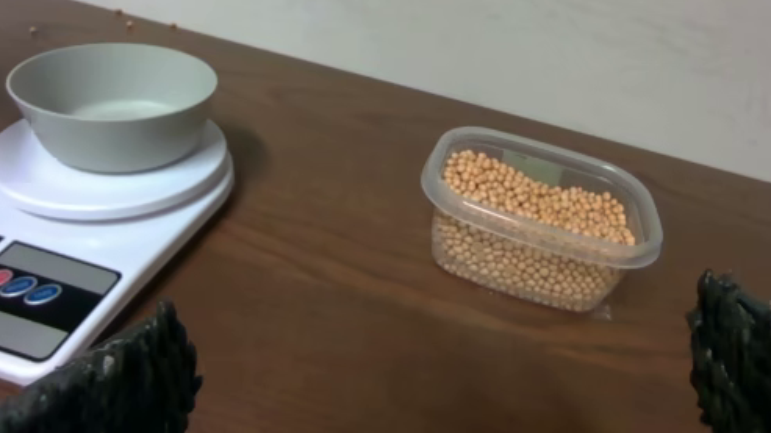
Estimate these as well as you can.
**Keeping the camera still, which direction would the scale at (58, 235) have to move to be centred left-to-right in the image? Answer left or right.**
right

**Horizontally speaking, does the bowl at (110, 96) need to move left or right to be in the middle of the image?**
right

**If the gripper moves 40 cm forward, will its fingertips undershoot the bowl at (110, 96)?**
No

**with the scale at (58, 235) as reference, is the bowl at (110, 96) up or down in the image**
up

